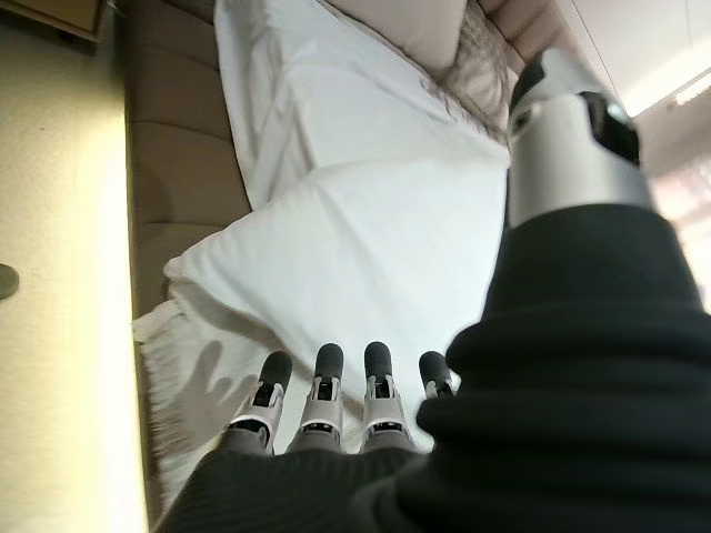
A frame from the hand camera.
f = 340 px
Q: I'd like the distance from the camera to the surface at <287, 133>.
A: Approx. 54.7 cm
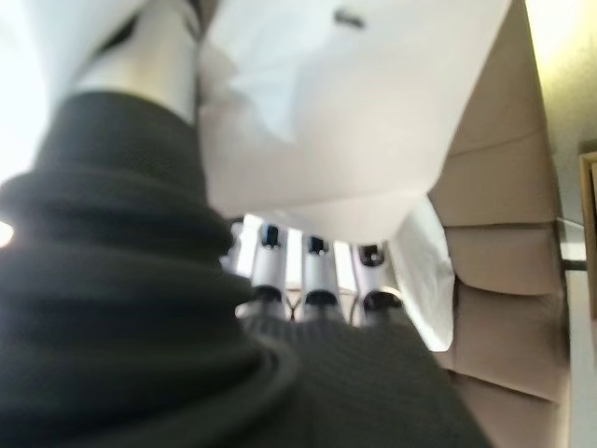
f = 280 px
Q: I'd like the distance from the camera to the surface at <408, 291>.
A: Approx. 51.5 cm
